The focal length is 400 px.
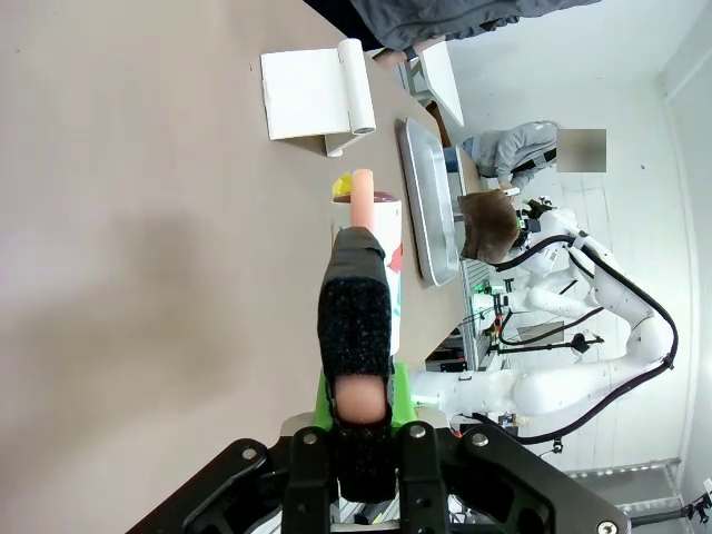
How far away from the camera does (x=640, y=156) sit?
9.981 ft

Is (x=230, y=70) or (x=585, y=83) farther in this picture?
(x=585, y=83)

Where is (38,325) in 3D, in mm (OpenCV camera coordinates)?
(-182, 21, 172)

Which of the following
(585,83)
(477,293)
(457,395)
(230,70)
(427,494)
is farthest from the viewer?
(585,83)

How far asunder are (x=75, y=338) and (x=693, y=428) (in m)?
4.543

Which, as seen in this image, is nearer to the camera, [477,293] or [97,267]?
[97,267]

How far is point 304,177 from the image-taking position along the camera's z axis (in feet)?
1.442

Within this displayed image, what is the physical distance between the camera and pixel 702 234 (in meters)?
2.663

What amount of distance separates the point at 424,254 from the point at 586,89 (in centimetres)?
367.9

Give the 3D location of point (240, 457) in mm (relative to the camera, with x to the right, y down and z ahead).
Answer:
(-32, 44, 94)

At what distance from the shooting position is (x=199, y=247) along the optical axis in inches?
11.59

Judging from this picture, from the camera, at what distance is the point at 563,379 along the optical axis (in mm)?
863

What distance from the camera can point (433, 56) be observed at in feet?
4.493

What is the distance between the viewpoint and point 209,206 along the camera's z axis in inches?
12.07

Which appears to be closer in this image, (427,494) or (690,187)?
(427,494)

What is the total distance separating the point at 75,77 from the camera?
18.8cm

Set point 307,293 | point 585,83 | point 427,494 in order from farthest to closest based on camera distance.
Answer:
point 585,83 → point 307,293 → point 427,494

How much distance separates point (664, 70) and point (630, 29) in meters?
0.798

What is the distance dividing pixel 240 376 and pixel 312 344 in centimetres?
11.5

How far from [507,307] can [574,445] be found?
2388mm

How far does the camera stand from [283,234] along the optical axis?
0.396 m

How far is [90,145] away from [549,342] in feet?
9.389

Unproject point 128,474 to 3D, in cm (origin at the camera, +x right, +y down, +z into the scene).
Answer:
(-15.4, 12.2, 21.1)
